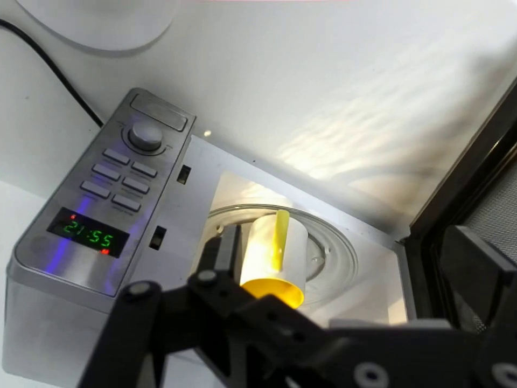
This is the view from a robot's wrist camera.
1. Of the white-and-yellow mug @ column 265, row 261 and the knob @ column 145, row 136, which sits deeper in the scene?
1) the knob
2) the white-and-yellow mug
2
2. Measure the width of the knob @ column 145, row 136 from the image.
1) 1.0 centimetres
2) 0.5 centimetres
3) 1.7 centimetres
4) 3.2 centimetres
4
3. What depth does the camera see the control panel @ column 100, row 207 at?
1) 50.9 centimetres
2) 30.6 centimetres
2
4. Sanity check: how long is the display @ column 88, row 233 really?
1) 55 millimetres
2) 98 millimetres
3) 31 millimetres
1
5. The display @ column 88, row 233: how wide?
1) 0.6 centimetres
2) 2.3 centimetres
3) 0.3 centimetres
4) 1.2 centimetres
2
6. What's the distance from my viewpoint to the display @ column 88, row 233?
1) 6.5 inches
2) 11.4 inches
2
